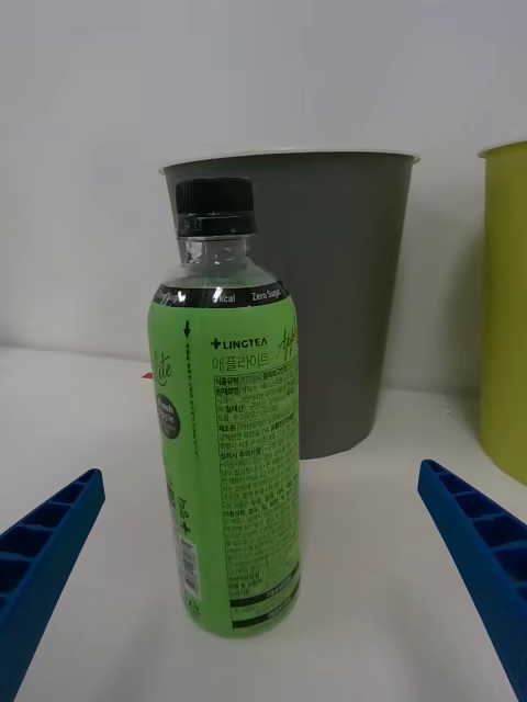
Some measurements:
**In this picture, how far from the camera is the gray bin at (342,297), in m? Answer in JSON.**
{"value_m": 0.307}

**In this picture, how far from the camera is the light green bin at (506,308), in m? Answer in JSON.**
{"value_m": 0.290}

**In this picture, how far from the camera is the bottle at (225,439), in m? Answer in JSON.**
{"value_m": 0.169}

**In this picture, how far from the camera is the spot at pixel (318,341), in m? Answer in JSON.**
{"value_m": 0.315}

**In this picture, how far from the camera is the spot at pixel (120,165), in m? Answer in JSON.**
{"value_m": 0.506}

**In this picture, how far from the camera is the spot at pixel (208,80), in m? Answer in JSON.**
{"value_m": 0.440}

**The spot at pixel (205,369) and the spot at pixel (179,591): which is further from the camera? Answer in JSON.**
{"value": "spot at pixel (179,591)"}

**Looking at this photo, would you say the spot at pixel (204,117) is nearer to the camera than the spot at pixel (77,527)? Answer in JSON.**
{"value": false}

